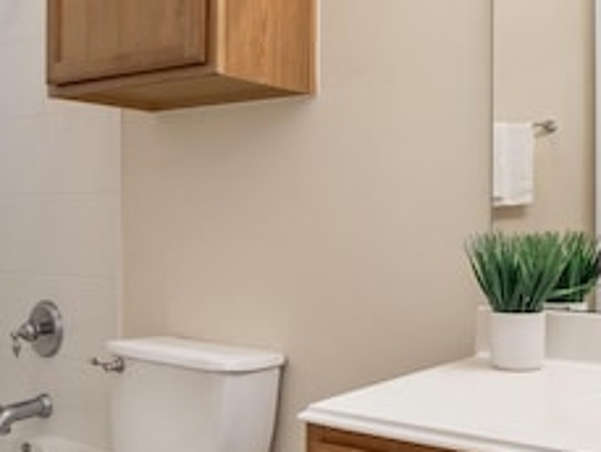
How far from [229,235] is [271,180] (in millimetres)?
196

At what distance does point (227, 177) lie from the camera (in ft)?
6.53

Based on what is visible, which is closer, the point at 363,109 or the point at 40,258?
the point at 363,109

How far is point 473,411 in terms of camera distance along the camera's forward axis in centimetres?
103

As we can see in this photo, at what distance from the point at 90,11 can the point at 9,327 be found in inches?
47.8

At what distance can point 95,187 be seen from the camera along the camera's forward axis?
2356 mm

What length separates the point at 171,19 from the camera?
166 centimetres

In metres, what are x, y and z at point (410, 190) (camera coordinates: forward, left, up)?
(1.62, -0.25, 0.08)

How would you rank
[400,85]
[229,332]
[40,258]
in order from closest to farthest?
[400,85], [229,332], [40,258]

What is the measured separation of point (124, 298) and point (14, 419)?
0.44 metres

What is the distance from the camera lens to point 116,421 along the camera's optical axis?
198cm

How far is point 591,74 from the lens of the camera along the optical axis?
135 cm

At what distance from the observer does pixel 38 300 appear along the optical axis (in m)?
2.54

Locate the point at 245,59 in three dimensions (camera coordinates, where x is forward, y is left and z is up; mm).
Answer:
(1646, 100, 351)

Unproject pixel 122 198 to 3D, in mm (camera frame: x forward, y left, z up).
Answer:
(2275, 469, 77)

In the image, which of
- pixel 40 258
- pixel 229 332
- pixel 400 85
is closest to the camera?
pixel 400 85

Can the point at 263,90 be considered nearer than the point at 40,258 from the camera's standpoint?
Yes

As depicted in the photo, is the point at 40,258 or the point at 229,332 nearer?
the point at 229,332

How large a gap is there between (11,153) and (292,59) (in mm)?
1259

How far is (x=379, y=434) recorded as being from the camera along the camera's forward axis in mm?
1025

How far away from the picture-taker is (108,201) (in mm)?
2316

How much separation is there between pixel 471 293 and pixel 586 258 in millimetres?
278

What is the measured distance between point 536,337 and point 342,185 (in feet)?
2.07
